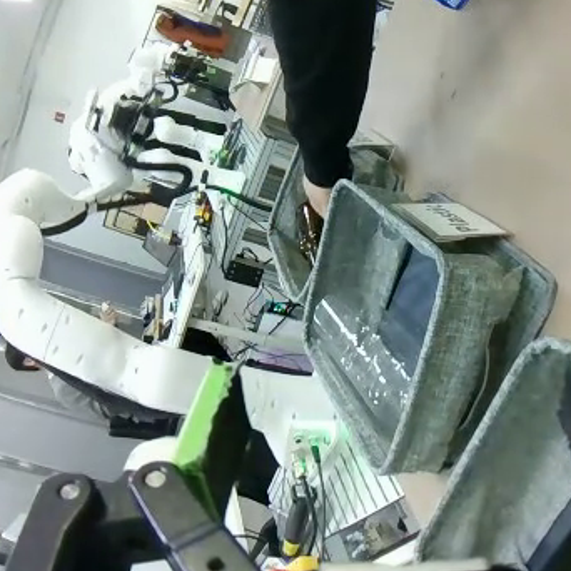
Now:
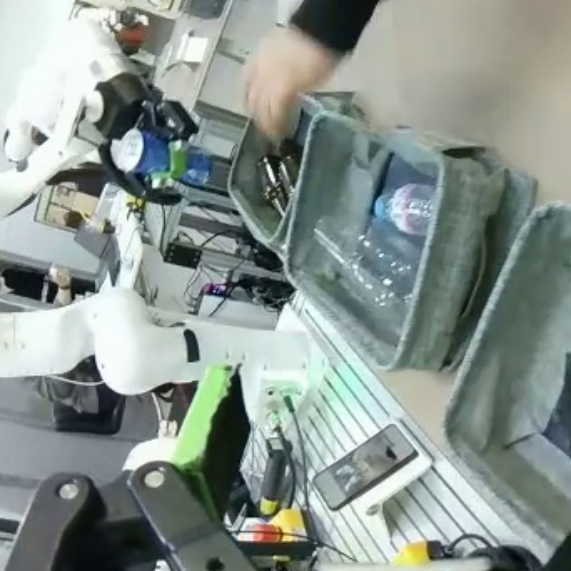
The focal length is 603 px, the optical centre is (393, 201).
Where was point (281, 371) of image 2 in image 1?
[310, 421]
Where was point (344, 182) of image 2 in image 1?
[370, 250]
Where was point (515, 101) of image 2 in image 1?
[544, 186]
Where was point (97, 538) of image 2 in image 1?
on the gripper
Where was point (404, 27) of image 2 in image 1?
[445, 81]
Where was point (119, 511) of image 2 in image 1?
on the gripper
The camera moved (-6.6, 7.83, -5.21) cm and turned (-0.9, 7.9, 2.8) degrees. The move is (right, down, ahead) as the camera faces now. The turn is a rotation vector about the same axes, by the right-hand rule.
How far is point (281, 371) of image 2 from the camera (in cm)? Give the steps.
Same point in image 1: (310, 421)
Lens distortion: too large to triangulate
Depth by eye: about 105.5 cm
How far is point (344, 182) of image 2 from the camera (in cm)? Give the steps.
Same point in image 1: (370, 250)
Lens distortion: small
Corrected for the turn = (370, 250) rotated by (0.9, -7.9, -2.8) degrees = (288, 244)
Shift in y = 244 - 182 = 62 px
Pixels from centre = 244 - 201 = 43 px
Depth = (focal length * move down - pixels from centre * move ahead) / shift = (603 * 7.83 - 43 * (-5.21)) / 62 = (4721.49 - (-224.03)) / 62 = 4945.52 / 62 = 79.8 cm
